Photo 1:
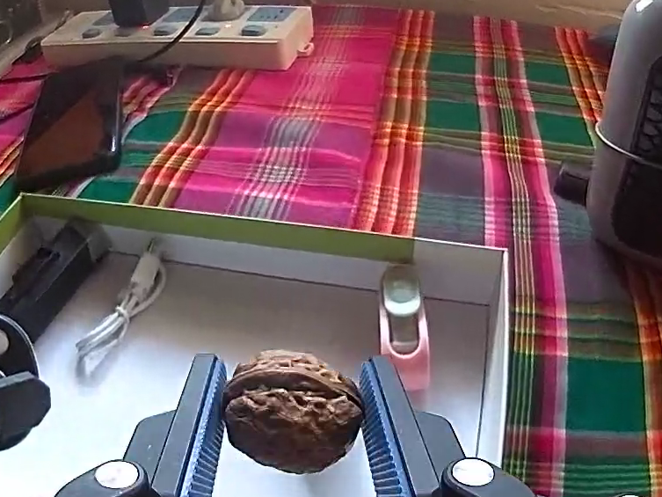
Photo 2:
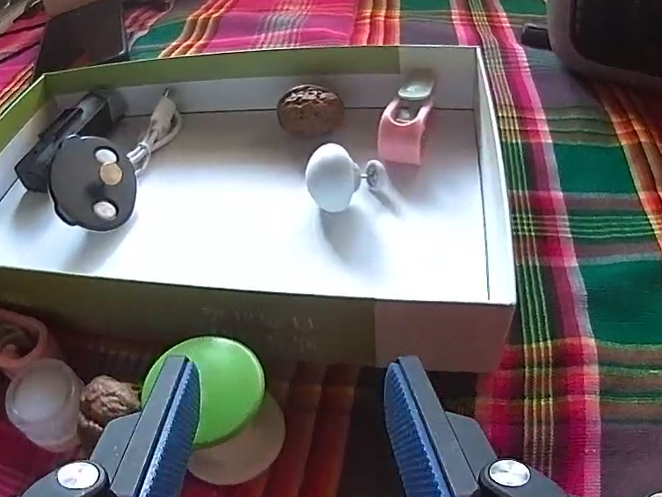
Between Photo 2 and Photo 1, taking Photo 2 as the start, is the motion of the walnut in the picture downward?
yes
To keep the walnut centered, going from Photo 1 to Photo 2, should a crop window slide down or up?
up
